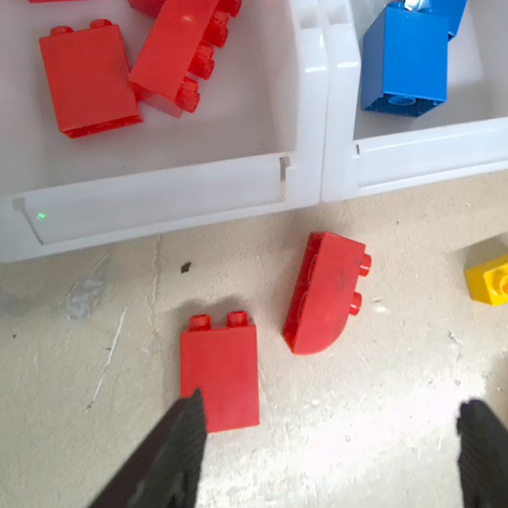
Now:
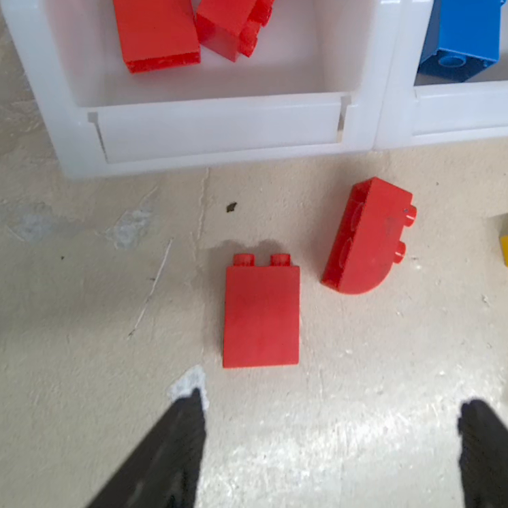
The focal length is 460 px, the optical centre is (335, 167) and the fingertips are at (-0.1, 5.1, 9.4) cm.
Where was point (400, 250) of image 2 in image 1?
[356, 301]
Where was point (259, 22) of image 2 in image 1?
[200, 76]
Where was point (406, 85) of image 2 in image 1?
[345, 142]
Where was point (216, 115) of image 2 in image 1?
[151, 187]
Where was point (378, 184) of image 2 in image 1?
[330, 238]
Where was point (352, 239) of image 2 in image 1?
[306, 294]
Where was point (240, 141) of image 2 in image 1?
[181, 209]
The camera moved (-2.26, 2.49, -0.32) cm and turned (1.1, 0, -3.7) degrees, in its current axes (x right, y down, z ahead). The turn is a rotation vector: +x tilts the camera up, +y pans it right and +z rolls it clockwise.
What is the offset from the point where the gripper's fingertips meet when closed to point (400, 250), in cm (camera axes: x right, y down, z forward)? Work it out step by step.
In image 1: (356, 301)
Lens distortion: small
Without the rotation = (356, 301) rotated by (-1.1, 0, 3.7) degrees = (347, 312)
Disparity in y = 312 − 250 = 62 px
Pixels from centre = 312 − 167 = 145 px
Depth = (focal length × move down − pixels from centre × move ahead) / disparity = (460 × 2.49 − 145 × (-0.32)) / 62 = (1145.4 − (-46.4)) / 62 = 1191.8 / 62 = 19.2 cm
Right of the camera ≈ 2.8 cm
Down from the camera ≈ 3.3 cm
From the fingertips = (right, down, depth) − fingertips = (2.8, 3.3, 19.2) − (-0.1, 5.1, 9.4) = (2.9, -1.8, 9.8) cm
Would closing now pinch that exact spot? no
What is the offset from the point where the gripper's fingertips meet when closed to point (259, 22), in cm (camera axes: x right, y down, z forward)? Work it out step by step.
In image 1: (200, 76)
Lens distortion: small
Without the rotation = (200, 76) rotated by (-1.1, 0, 3.7) degrees = (206, 77)
Disparity in y = 77 − 22 = 55 px
Pixels from centre = 77 − 167 = -90 px
Depth = (focal length × move down − pixels from centre × move ahead) / disparity = (460 × 2.49 − (-90) × (-0.32)) / 55 = (1145.4 − 28.8) / 55 = 1116.6 / 55 = 20.3 cm
Right of the camera ≈ -3.4 cm
Down from the camera ≈ -6.0 cm
From the fingertips = (right, down, depth) − fingertips = (-3.4, -6.0, 20.3) − (-0.1, 5.1, 9.4) = (-3.3, -11.1, 10.9) cm
Would closing now pinch that exact spot? no
